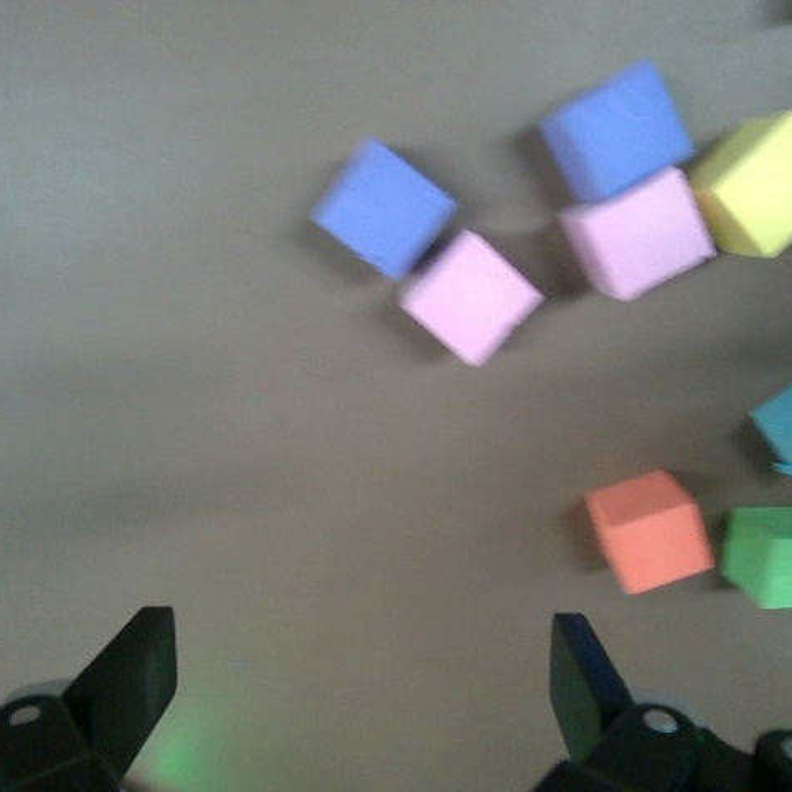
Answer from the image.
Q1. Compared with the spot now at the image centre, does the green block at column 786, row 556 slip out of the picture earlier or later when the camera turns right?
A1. Later

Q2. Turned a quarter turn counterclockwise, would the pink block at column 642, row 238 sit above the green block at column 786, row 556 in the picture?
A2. No

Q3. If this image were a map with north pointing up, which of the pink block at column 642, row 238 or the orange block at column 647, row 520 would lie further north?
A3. The pink block

